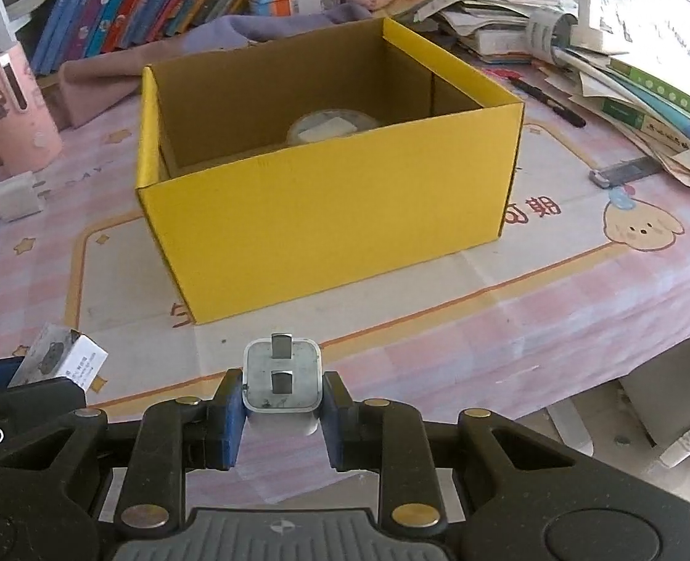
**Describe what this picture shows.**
A black gripper holds a white plug with two flat metal prongs in front of an open yellow box on a table with a pink checked cloth, with books and papers behind.

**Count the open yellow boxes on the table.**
One

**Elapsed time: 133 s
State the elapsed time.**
133 s

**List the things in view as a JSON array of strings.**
["black gripper", "white two-pronged plug", "yellow box", "round object inside the box", "pink checked tablecloth", "row of books", "stack of papers", "black and red pen", "pink container", "purple and pink cloth"]

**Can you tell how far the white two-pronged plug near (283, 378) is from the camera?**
12.2 centimeters

